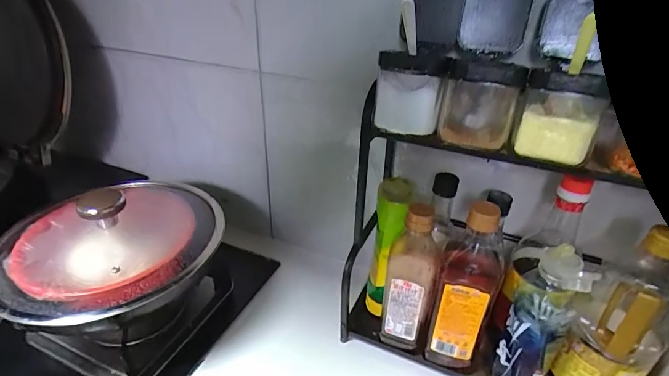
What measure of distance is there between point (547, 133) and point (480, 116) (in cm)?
6.4

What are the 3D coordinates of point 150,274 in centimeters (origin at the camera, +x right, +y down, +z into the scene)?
(-23.4, 11.0, 50.1)

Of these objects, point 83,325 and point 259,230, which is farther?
point 259,230

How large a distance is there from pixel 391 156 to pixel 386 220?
0.364 feet

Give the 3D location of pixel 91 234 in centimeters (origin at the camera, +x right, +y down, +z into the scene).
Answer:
(-35.6, 6.8, 57.8)

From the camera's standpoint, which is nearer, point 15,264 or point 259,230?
point 15,264

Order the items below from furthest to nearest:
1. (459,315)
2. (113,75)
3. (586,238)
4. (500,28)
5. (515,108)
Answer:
(113,75) → (586,238) → (459,315) → (500,28) → (515,108)

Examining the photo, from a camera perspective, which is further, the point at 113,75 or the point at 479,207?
the point at 113,75

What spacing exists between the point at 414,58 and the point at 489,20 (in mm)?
103

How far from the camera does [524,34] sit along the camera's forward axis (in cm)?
43.5

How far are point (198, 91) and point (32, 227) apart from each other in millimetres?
363

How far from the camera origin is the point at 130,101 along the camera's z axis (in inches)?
33.93

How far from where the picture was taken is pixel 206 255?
21.27 inches

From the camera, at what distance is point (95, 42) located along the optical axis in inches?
31.25

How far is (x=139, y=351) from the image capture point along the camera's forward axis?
0.589 metres

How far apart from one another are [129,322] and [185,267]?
0.109 metres

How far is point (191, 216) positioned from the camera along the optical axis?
1.993 ft

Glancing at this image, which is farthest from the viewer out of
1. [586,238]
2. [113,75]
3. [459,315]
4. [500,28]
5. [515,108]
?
[113,75]

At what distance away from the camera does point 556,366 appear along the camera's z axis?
514 mm

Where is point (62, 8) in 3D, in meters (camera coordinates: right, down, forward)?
(-0.503, -0.332, 0.728)

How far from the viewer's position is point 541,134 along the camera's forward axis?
0.385 meters

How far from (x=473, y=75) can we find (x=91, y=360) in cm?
62.6

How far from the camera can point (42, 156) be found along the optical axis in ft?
2.553
